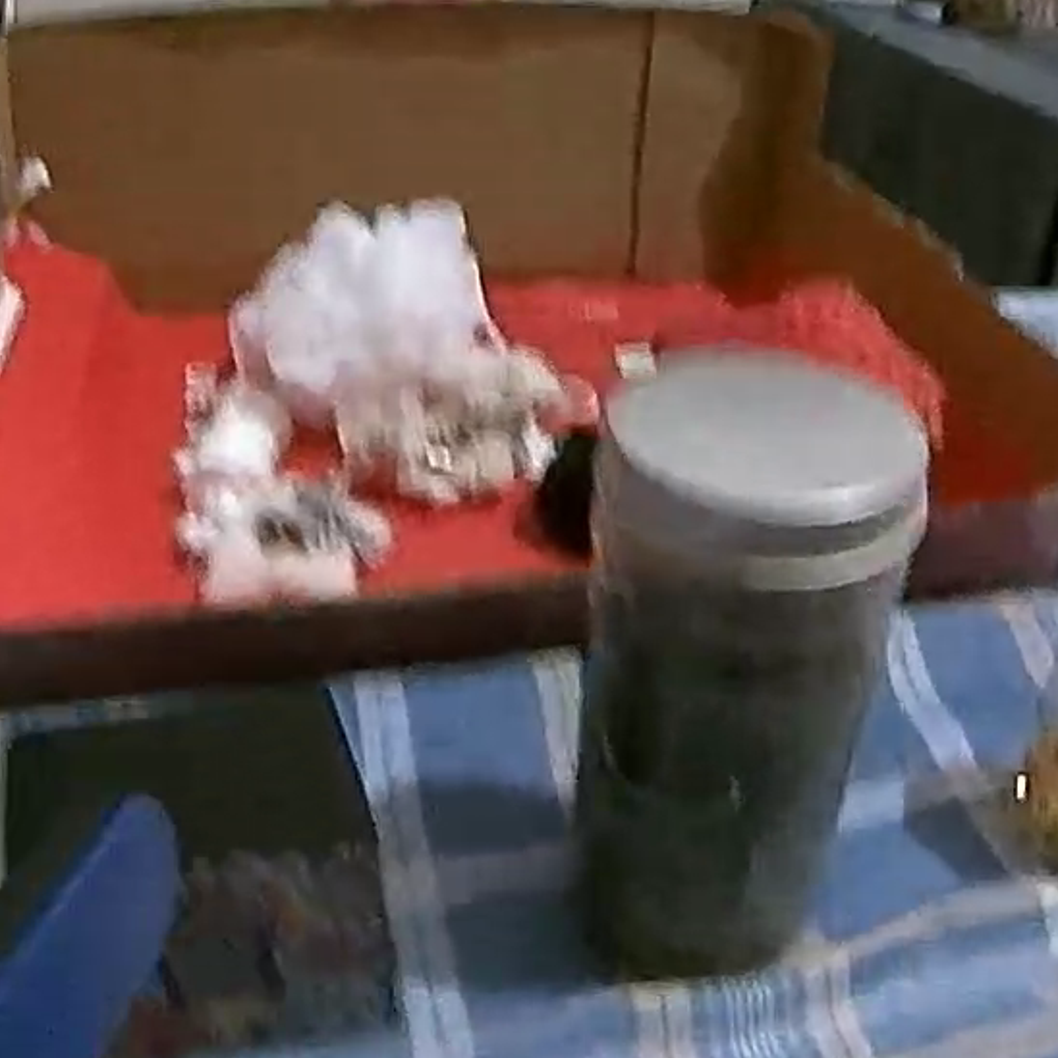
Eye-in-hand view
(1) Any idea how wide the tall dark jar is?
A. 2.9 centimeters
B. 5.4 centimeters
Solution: B
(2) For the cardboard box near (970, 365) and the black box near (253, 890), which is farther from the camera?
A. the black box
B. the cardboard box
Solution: B
